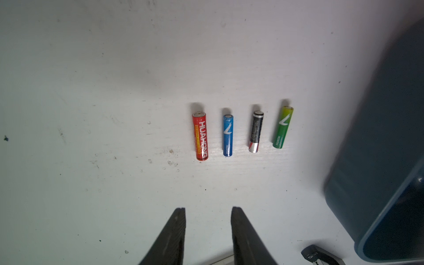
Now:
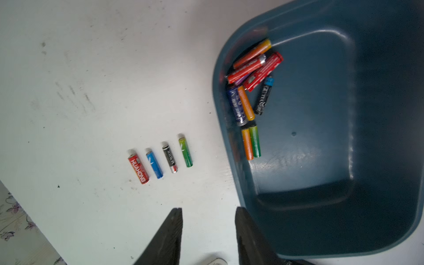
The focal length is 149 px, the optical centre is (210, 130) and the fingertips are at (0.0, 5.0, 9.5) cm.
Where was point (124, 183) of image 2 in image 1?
[159, 153]
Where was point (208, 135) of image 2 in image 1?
[319, 111]
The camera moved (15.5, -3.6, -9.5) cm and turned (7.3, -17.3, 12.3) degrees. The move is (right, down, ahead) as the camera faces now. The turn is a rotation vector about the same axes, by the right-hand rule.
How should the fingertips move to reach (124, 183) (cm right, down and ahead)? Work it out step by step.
Match in image 1: (159, 153)
Lens distortion: small
Corrected for the turn = (159, 153) rotated by (-7.3, 17.3, -12.3) degrees = (213, 177)
Shift in x = 213 - 124 = 89 px
Pixels from centre = 213 - 210 = 3 px
Depth = (focal length · move right - pixels from centre · move ahead) / shift = (149 · 15.5 - 3 · (-9.5)) / 89 = (2309.5 - (-28.5)) / 89 = 2338 / 89 = 26.3 cm
Right of the camera ≈ -15.2 cm
Down from the camera ≈ 8.7 cm
From the fingertips = (right, down, depth) - fingertips = (-15.2, 8.7, 26.3) - (0.0, 5.0, 9.5) = (-15.2, 3.7, 16.8) cm
Would the fingertips close on that exact spot? no
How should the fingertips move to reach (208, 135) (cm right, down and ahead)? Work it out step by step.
Match in image 1: (319, 111)
Lens distortion: small
Corrected for the turn = (319, 111) rotated by (-7.3, 17.3, -12.3) degrees = (399, 91)
Shift in x = 399 - 208 = 191 px
Pixels from centre = 399 - 210 = 189 px
Depth = (focal length · move right - pixels from centre · move ahead) / shift = (149 · 15.5 - 189 · (-9.5)) / 191 = (2309.5 - (-1795.5)) / 191 = 4105 / 191 = 21.5 cm
Right of the camera = (x - centre x) · depth / focal length = (208 - 210) · 21.5 / 149 = -0.3 cm
Down from the camera = (y - centre y) · depth / focal length = (135 - 130) · 21.5 / 149 = 0.7 cm
From the fingertips = (right, down, depth) - fingertips = (-0.3, 0.7, 21.5) - (0.0, 5.0, 9.5) = (-0.3, -4.3, 12.0) cm
Would the fingertips close on that exact spot? no
